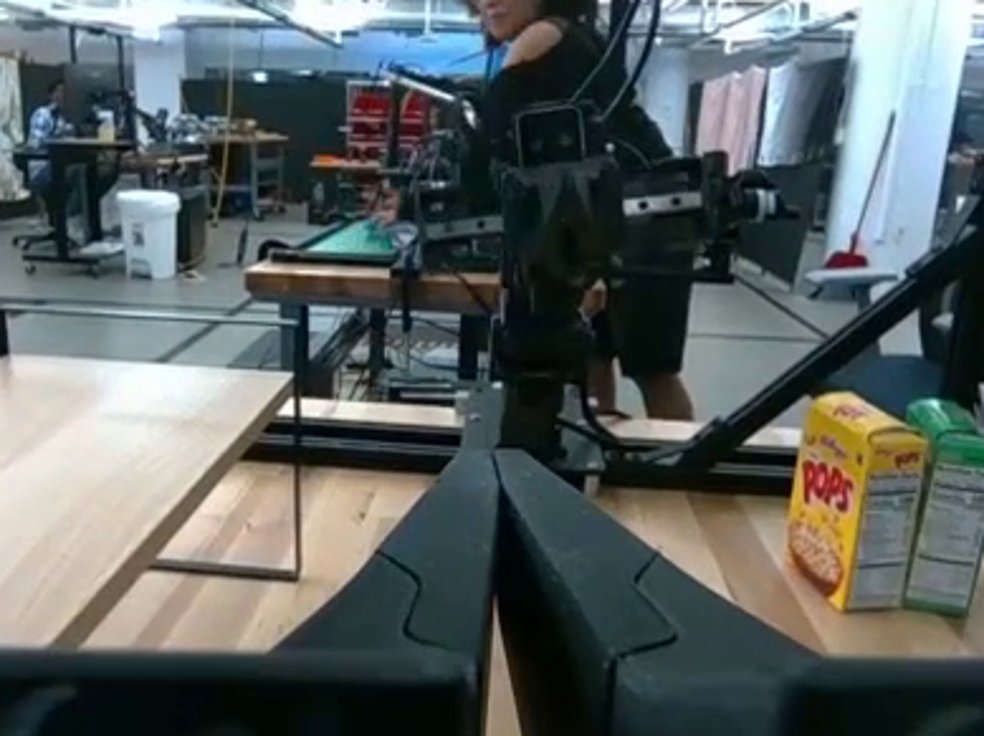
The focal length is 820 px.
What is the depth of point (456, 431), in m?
0.812
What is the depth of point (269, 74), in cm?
507.4
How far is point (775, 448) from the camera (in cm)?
77.8
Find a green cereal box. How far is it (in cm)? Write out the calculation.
Position in the image: (967, 453)
Edge pixels: (952, 613), (955, 405)
Apparent span = sqrt((955 - 952)^2 + (613 - 405)^2) = 208 px
True span ≈ 13.8 cm
Distance from the camera = focal length * true span / apparent span = 820 * 13.8 / 208 = 54.4 cm
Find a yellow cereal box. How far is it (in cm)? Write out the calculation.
Position in the image: (861, 456)
Edge pixels: (836, 605), (871, 406)
Apparent span = sqrt((871 - 836)^2 + (605 - 406)^2) = 202 px
True span ≈ 13.7 cm
Distance from the camera = focal length * true span / apparent span = 820 * 13.7 / 202 = 55.6 cm
